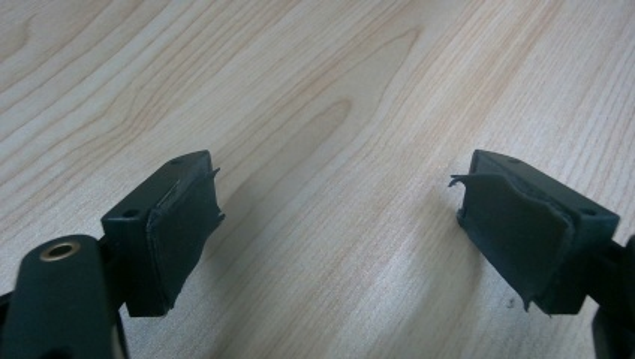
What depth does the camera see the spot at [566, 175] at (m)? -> 0.110 metres
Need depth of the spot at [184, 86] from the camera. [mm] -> 123 millimetres
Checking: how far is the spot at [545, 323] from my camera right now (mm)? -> 92 millimetres
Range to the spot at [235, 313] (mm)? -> 92 millimetres
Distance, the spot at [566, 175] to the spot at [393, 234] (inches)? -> 2.6 inches
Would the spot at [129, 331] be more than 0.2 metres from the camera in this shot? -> No
